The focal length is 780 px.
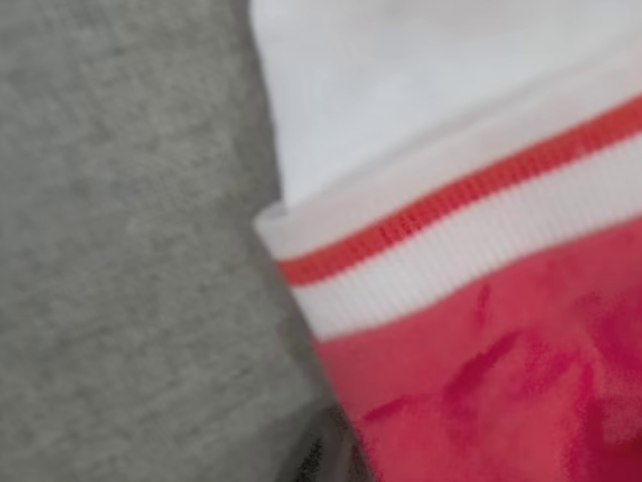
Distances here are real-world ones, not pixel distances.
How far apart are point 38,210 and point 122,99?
0.016 m

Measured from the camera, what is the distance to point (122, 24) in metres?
0.105

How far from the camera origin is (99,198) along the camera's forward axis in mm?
103

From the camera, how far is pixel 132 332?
4.01 inches

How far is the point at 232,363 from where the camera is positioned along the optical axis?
10.2cm

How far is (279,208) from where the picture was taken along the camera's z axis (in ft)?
0.335

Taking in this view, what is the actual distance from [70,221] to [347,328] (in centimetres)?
3.5

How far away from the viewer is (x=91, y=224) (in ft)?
0.337

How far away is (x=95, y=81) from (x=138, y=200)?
15 mm

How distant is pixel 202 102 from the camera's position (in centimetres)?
10.5

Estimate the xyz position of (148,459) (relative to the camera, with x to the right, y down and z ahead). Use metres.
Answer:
(-0.020, 0.026, 0.101)

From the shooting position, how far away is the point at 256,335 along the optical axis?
0.338 ft

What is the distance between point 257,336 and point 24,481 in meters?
0.031

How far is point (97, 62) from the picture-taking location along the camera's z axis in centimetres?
10.5

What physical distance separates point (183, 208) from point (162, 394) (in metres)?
0.023

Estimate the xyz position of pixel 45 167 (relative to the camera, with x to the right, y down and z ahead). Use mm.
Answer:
(-31, -8, 103)

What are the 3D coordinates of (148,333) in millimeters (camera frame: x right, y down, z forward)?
(-20, 11, 102)
